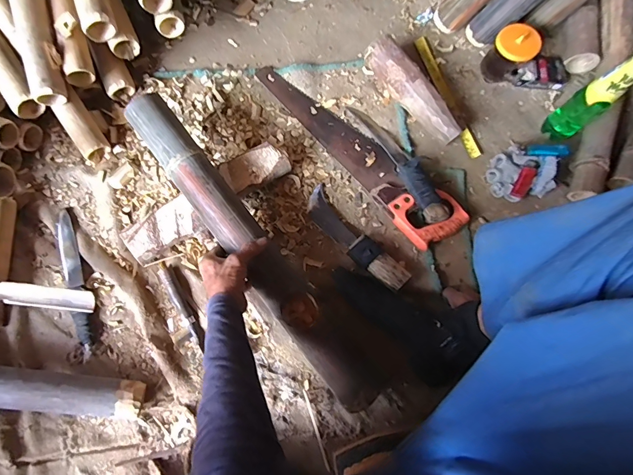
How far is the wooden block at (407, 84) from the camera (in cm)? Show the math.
Edge pixels: (372, 42), (453, 139)
Actual span across the view ≈ 25.4 cm
Span in the image = √((453 − 372)² + (139 − 42)²) = 126 px
Focal length ≈ 370 px
Distance = focal length × actual span / span in the image = 370 × 25.4 / 126 = 74.6 cm
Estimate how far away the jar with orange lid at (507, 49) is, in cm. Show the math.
Edge pixels: (481, 73), (538, 31)
Actual span across the view ≈ 14.2 cm
Span in the image = √((538 − 481)² + (73 − 31)²) = 71 px
Distance = focal length × actual span / span in the image = 370 × 14.2 / 71 = 74.0 cm
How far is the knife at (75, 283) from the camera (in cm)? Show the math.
Edge pixels: (67, 209), (82, 362)
Actual span across the view ≈ 27.8 cm
Span in the image = √((82 − 67)² + (362 − 209)²) = 154 px
Distance = focal length × actual span / span in the image = 370 × 27.8 / 154 = 66.8 cm
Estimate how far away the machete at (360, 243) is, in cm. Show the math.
Edge pixels: (310, 195), (401, 288)
Actual span across the view ≈ 23.9 cm
Span in the image = √((401 − 310)² + (288 − 195)²) = 130 px
Distance = focal length × actual span / span in the image = 370 × 23.9 / 130 = 68.0 cm
